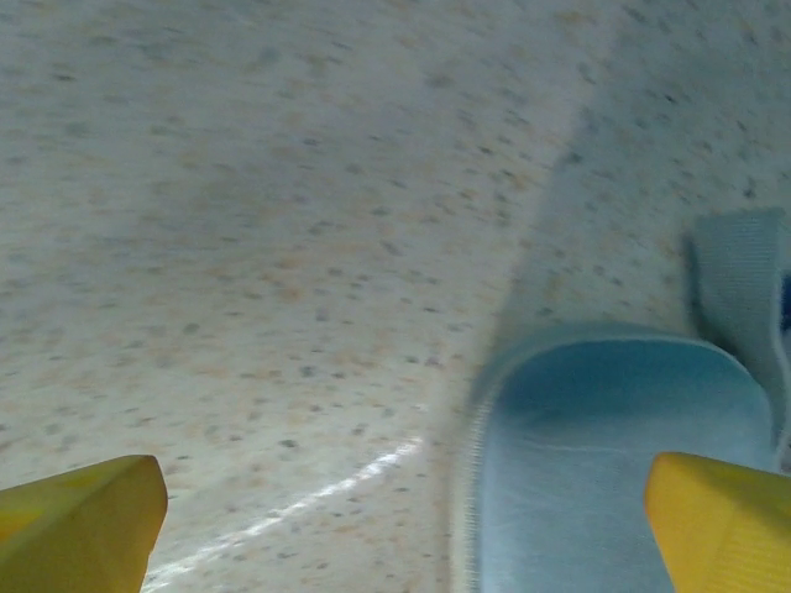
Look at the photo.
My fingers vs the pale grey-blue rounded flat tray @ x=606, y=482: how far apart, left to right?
right: 0.058 meters
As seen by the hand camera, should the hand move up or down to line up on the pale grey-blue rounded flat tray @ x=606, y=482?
down
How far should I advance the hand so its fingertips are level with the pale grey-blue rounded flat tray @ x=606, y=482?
about 0.032 meters
